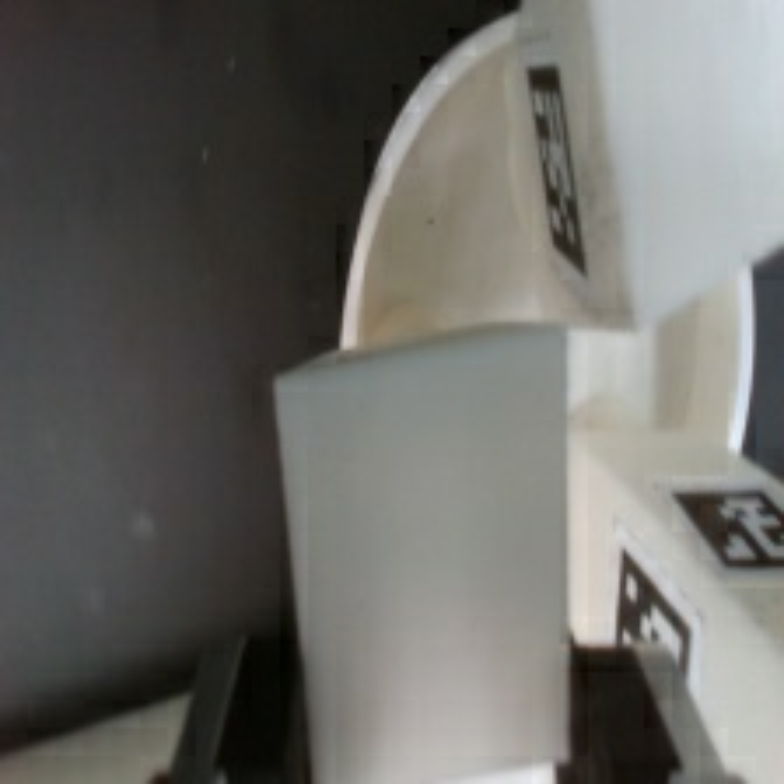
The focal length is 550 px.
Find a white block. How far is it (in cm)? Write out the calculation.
Location: (425, 484)
Edges: (294, 572), (565, 545)
Span in pixels = √((565 − 294)² + (572 − 545)²) = 272 px
Actual span ≈ 4.0 cm
Depth = focal length × actual span ÷ span in pixels = 550 × 4.0 ÷ 272 = 8.1 cm
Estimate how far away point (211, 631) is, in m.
0.184
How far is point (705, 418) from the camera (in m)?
0.155
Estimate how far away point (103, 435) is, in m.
0.172
